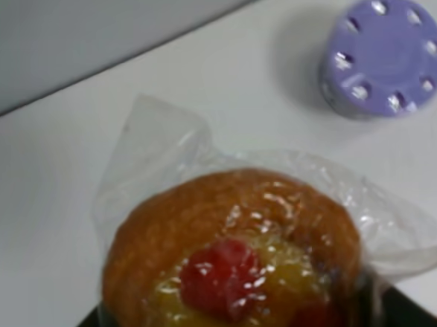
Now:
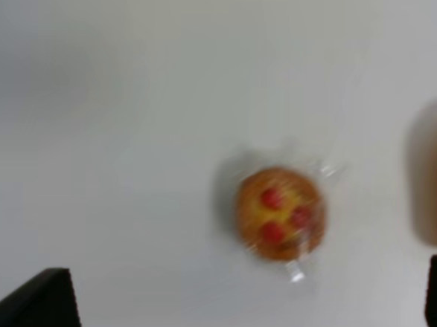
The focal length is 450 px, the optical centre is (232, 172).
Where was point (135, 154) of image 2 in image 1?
out of view
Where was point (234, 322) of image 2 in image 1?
out of view
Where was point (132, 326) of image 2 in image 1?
out of view
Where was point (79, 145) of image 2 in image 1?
out of view
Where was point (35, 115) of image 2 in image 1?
out of view
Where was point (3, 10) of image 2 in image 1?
out of view
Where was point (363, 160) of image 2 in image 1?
out of view
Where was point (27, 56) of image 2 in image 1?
out of view
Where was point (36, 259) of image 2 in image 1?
out of view
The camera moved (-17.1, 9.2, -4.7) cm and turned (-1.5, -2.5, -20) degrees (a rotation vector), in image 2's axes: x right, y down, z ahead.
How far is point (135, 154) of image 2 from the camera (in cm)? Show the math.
Same point in image 1: out of view, so can't triangulate
Estimated depth ≈ 30.0 cm
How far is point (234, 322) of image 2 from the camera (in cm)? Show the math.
Same point in image 1: out of view, so can't triangulate
Estimated depth ≈ 30.9 cm
